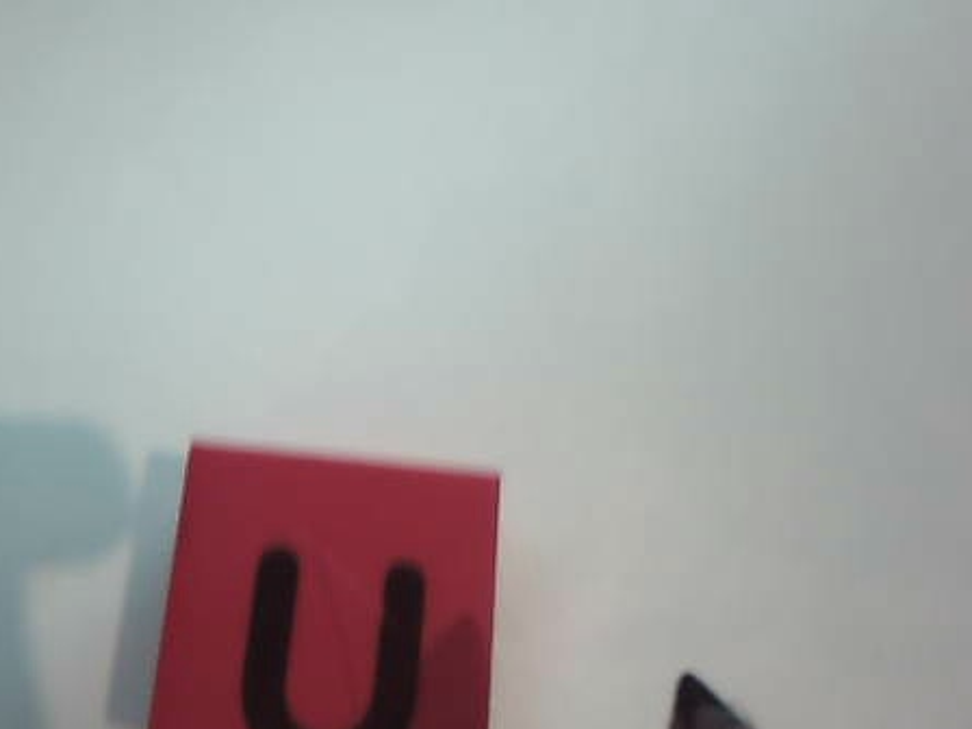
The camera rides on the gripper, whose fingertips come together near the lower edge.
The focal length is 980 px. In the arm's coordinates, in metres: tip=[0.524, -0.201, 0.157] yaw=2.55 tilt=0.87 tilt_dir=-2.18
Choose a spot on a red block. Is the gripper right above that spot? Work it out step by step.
Red block: pixel (326, 654)
Where the gripper would land: (312, 704)
Error right in the picture ≈ 0.002 m
Error up in the picture ≈ 0.006 m
Picture right, in the arm's axes = (cos(yaw), sin(yaw)) = (cos(2.55), sin(2.55)) = (-0.830, 0.558)
Picture up, in the arm's axes = (-sin(yaw), cos(yaw)) = (-0.558, -0.830)
Move = error right × picture right + error up × picture up = 0.002 × (-0.830, 0.558) + 0.006 × (-0.558, -0.830) = (-0.005, -0.004) m
Target = tip + move = (0.524, -0.201) + (-0.005, -0.004) = (0.519, -0.205) m
Length of the move = √((-0.005)² + (-0.004)²) = 0.006 m
Lined up (within 0.02 m)? 0.006 < 0.02, so yes
